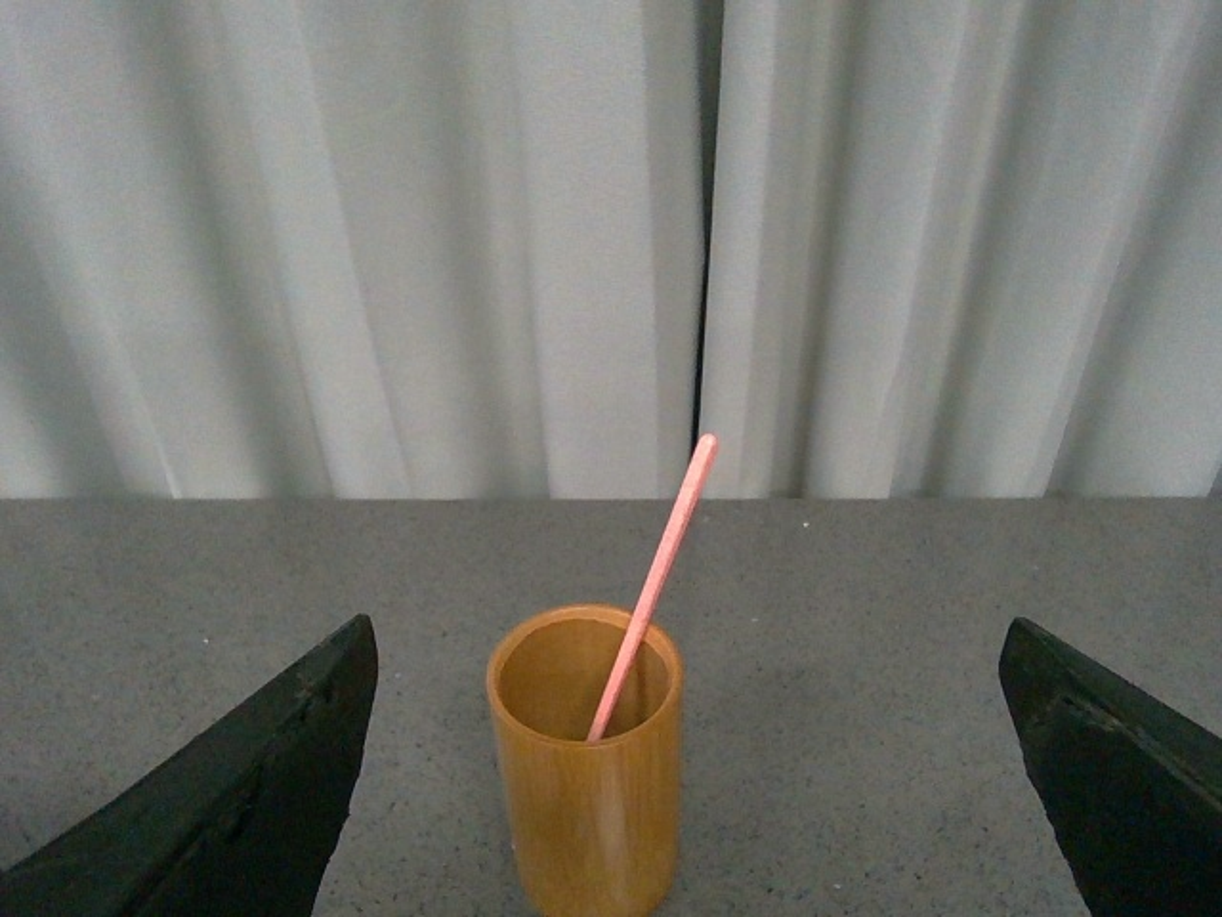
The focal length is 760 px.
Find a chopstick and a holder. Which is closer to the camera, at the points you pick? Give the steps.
Chopstick: pixel (653, 579), depth: about 32.3 cm
Holder: pixel (587, 763), depth: about 28.3 cm
Depths: 28.3 < 32.3
Answer: holder
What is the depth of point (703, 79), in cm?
52.5
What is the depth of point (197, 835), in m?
0.064
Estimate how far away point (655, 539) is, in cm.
61.4
